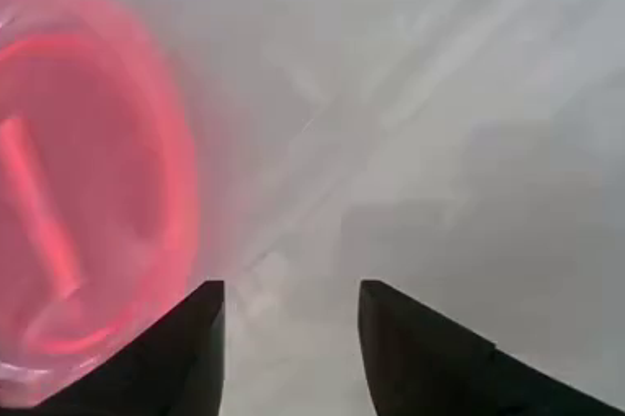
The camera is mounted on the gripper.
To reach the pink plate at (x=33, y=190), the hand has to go left.
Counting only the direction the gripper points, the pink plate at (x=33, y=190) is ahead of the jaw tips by 4 inches.
